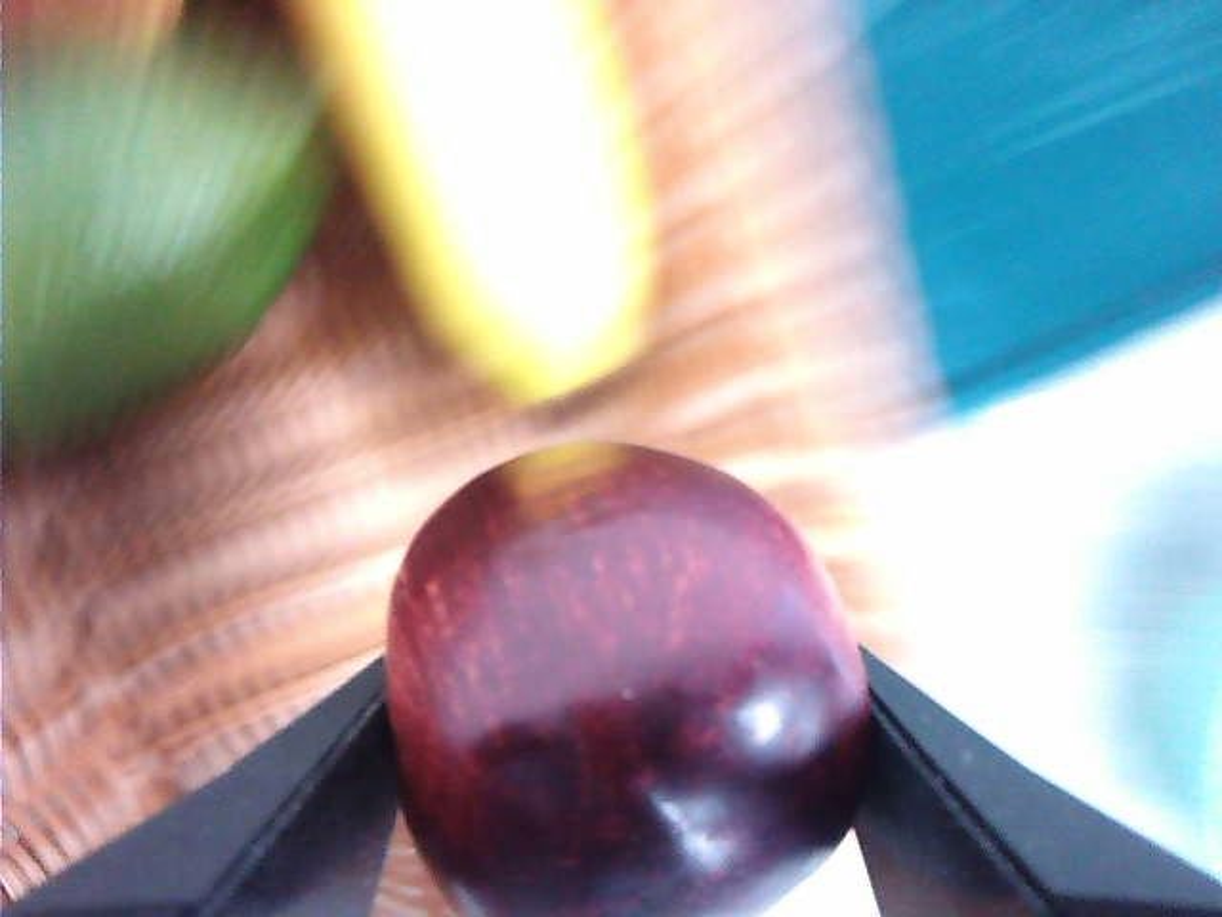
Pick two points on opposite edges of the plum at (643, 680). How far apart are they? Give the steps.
Physical size: about 5.7 cm
Edge pixels: (388, 680), (867, 680)
Size in the image = 867 - 388 = 479 px
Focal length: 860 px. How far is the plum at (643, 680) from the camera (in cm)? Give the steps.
Depth = focal length * physical size / size in the image = 860 * 5.7 / 479 = 10.2 cm
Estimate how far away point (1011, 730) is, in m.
0.265
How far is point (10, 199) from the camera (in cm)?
13.9
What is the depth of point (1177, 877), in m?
0.069
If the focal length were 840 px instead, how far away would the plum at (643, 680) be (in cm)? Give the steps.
Depth = focal length * physical size / size in the image = 840 * 5.7 / 479 = 10.0 cm
